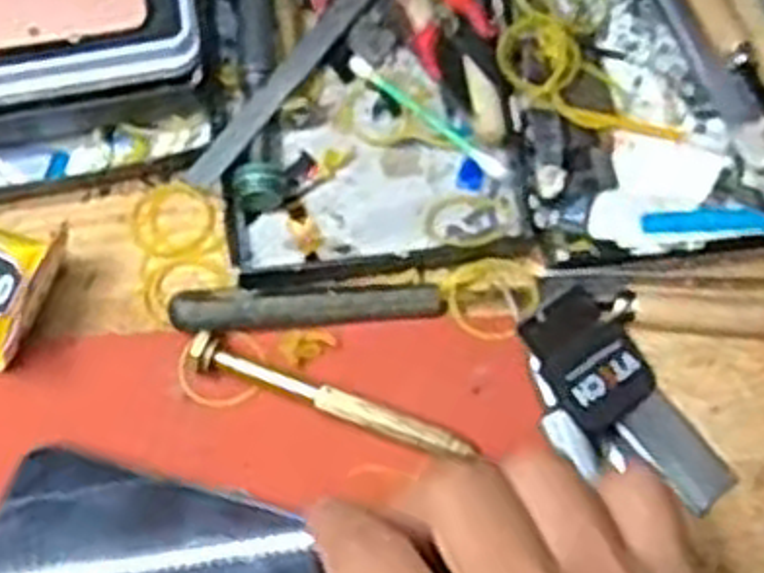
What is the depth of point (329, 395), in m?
0.383
